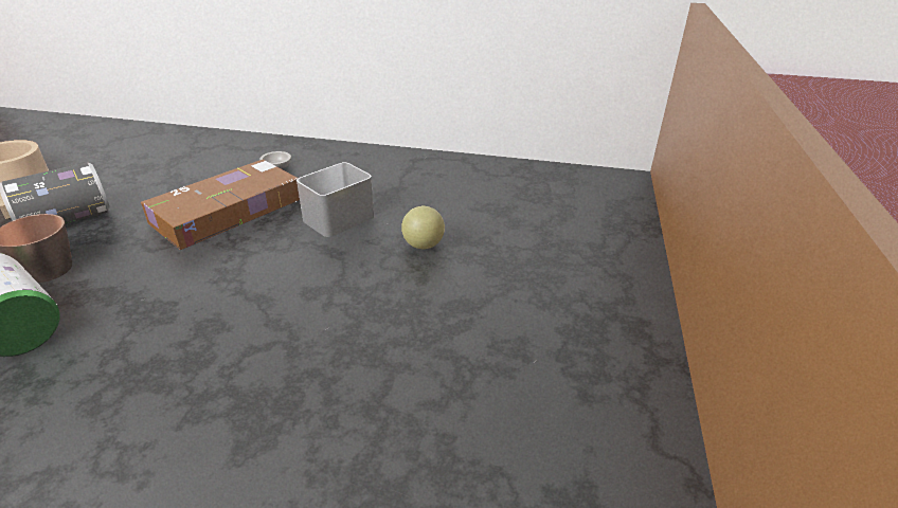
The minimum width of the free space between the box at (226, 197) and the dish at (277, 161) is 24 millimetres.
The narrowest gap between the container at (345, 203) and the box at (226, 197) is 49 millimetres.
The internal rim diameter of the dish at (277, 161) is 42 millimetres.
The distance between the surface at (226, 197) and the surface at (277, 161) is 190 millimetres.
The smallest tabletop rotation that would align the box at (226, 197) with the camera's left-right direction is 48 deg.
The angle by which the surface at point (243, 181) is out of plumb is 90 deg.
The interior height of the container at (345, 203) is 63 millimetres.
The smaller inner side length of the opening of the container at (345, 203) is 64 millimetres.
